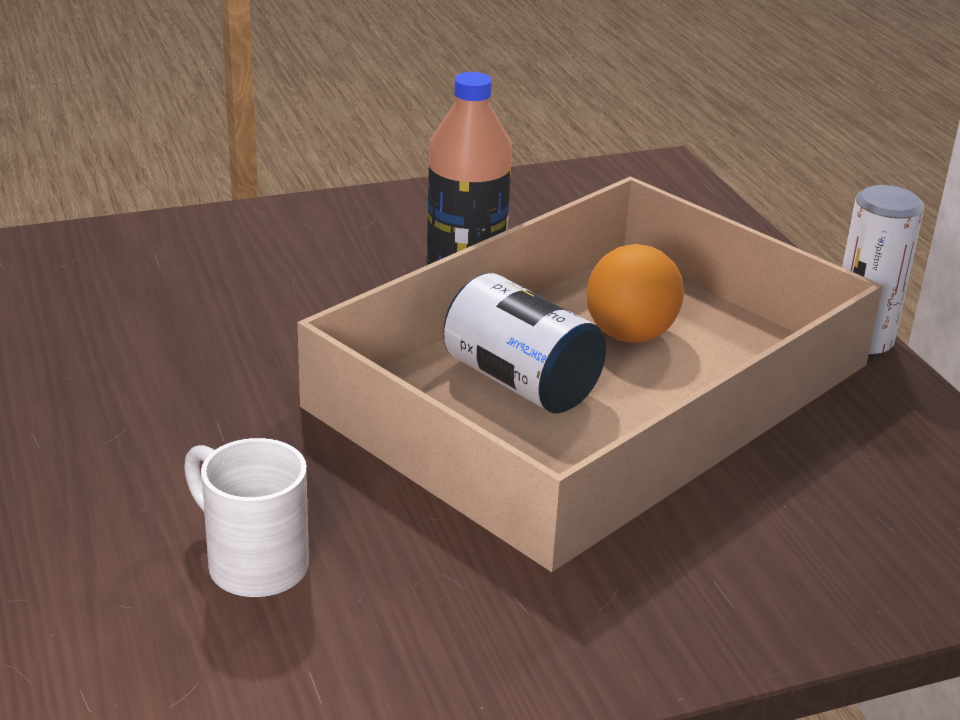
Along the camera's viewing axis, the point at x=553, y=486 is ninety-four centimetres out.
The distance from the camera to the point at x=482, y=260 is one hundred twenty-one centimetres.
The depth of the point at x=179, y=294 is one hundred twenty-six centimetres.
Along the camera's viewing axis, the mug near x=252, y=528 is ninety-two centimetres out.
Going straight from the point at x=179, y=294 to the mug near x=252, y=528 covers forty centimetres.
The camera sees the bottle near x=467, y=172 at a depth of one hundred twenty-one centimetres.
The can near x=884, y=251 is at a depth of one hundred seventeen centimetres.
